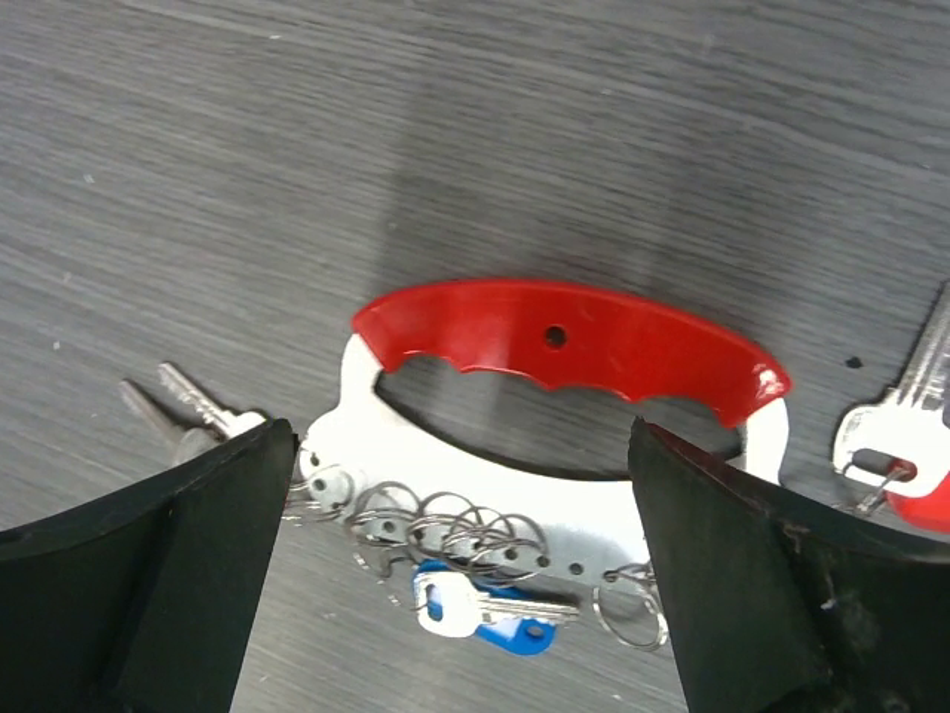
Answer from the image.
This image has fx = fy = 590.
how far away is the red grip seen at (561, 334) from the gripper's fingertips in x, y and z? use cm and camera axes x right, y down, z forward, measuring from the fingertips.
(2.8, -2.5, 0.7)

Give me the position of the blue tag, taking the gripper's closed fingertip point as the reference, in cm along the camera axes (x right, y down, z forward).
(2.0, 7.1, 3.8)

